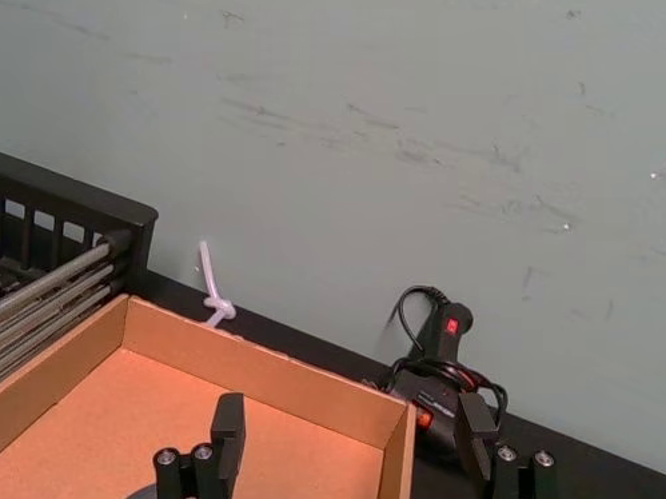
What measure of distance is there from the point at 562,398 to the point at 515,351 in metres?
0.054

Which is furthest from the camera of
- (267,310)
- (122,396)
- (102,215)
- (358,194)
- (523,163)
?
(267,310)

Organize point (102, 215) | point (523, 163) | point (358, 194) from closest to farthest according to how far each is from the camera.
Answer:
point (102, 215) → point (523, 163) → point (358, 194)

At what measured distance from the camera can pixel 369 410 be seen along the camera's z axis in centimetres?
32.5

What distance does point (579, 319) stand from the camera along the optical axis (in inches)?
15.29

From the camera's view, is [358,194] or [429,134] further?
[358,194]

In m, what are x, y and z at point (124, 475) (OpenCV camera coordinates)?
(-0.105, 0.114, 0.262)

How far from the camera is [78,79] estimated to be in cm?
42.3

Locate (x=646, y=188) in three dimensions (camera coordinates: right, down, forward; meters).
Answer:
(0.210, -0.041, 0.349)

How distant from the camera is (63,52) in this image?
419 mm

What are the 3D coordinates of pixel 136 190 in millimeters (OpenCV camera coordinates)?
(-165, -50, 442)

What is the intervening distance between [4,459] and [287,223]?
0.786 feet

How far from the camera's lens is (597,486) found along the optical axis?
1.180 feet

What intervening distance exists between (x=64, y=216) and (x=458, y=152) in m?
0.268

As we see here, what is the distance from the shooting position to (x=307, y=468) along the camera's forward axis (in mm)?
300

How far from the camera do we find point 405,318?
16.55 inches

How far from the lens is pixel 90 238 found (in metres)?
0.342

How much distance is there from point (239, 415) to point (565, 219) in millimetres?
288

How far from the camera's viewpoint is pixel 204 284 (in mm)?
453

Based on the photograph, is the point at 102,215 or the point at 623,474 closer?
the point at 102,215

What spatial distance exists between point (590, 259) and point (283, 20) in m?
0.275

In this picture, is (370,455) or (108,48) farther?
(108,48)

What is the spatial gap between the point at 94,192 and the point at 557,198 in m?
0.316
